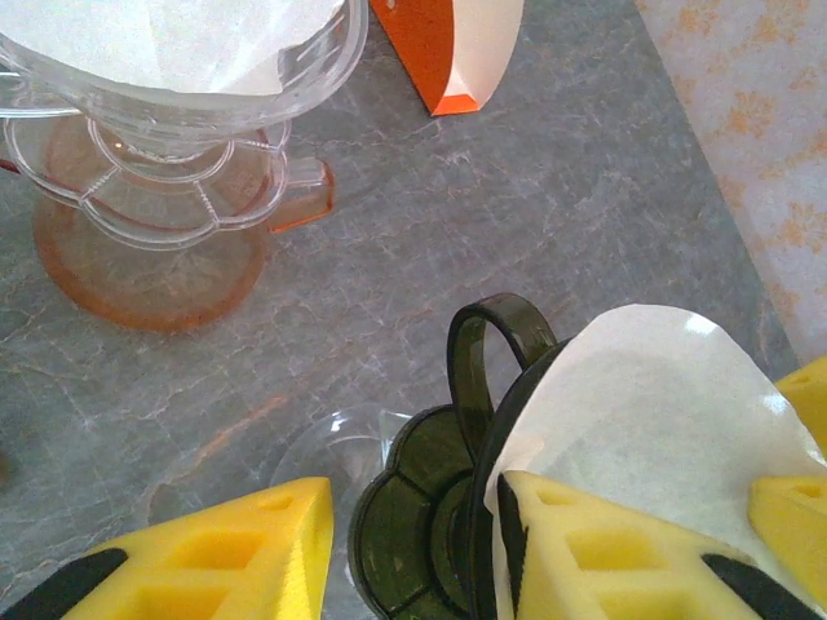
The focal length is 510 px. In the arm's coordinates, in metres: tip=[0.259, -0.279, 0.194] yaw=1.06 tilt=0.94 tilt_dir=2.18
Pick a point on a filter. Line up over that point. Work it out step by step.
Filter: pixel (659, 413)
Going straight down, the gripper lands at: (227, 504)
Offset right in the picture ≈ 0.076 m
Offset up in the picture ≈ 0.021 m
Picture right, in the arm's axes = (cos(yaw), sin(yaw)) = (cos(1.06), sin(1.06)) = (0.489, 0.872)
Picture up, in the arm's axes = (-sin(yaw), cos(yaw)) = (-0.872, 0.489)
Move = offset right × picture right + offset up × picture up = 0.076 × (0.489, 0.872) + 0.021 × (-0.872, 0.489) = (0.019, 0.077) m
Goal = tip + move = (0.259, -0.279) + (0.019, 0.077) = (0.278, -0.202) m
Length of the move = √(0.019² + 0.077²) = 0.079 m
Lined up before moving (within 0.02 m)? 0.079 ≥ 0.02, so no
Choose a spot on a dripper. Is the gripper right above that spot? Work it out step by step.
Dripper: pixel (433, 517)
Going straight down, the gripper lands at: (227, 504)
Offset right in the picture ≈ 0.045 m
Offset up in the picture ≈ -0.005 m
Picture right, in the arm's axes = (cos(yaw), sin(yaw)) = (cos(1.06), sin(1.06)) = (0.489, 0.872)
Picture up, in the arm's axes = (-sin(yaw), cos(yaw)) = (-0.872, 0.489)
Move = offset right × picture right + offset up × picture up = 0.045 × (0.489, 0.872) + (-0.005) × (-0.872, 0.489) = (0.026, 0.037) m
Goal = tip + move = (0.259, -0.279) + (0.026, 0.037) = (0.285, -0.242) m
Length of the move = √(0.026² + 0.037²) = 0.045 m
Lined up (within 0.02 m)? 0.045 ≥ 0.02, so no
